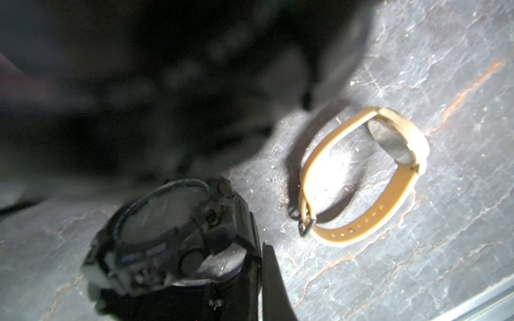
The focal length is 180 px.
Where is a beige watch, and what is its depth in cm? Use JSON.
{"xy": [397, 134], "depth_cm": 8.6}
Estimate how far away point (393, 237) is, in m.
0.13
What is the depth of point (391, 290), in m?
0.14
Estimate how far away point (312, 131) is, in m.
0.11
